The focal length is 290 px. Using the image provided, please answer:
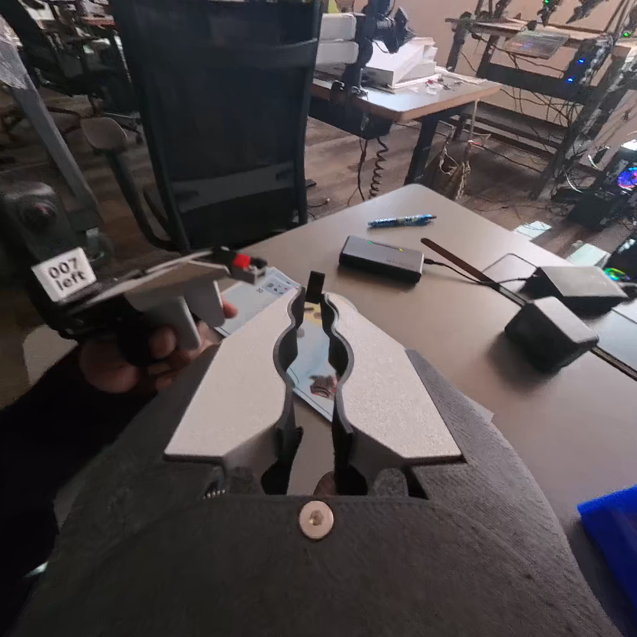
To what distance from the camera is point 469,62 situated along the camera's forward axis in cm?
293.5

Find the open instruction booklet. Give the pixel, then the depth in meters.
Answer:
[309,348], 0.360 meters

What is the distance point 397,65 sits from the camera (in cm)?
115.9

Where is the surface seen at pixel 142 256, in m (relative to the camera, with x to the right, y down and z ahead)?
(-1.027, -0.358, 1.694)

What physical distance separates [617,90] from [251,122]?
2.639 meters

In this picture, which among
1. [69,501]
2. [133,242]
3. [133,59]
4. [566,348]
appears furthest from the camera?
[133,242]

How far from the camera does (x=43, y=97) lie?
321.9 cm

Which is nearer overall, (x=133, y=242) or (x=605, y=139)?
(x=133, y=242)

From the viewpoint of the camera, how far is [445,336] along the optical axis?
0.395 meters

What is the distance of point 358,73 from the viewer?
1039 mm

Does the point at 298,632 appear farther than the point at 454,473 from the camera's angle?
No

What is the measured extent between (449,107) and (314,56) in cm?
73.2

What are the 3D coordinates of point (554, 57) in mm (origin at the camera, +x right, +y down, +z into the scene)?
(2042, -2258, 2558)

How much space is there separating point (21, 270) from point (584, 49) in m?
2.742

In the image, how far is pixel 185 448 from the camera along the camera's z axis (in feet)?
0.213

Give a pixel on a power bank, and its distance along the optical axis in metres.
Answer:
(381, 260), 0.454 metres

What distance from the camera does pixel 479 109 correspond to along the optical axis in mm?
2791

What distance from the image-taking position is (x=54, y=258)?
0.222 metres

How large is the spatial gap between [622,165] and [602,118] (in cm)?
53.0
